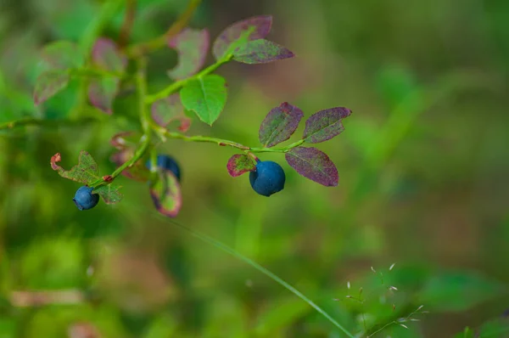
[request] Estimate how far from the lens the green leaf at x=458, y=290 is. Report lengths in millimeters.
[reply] 260 mm
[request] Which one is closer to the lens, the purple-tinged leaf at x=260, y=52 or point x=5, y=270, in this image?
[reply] the purple-tinged leaf at x=260, y=52
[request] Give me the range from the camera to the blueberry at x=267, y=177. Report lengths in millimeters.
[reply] 192 mm
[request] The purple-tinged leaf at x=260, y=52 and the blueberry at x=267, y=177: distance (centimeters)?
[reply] 3 cm
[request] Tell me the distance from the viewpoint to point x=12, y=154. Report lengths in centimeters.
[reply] 25 cm
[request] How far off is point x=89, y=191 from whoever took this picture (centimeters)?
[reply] 19 cm
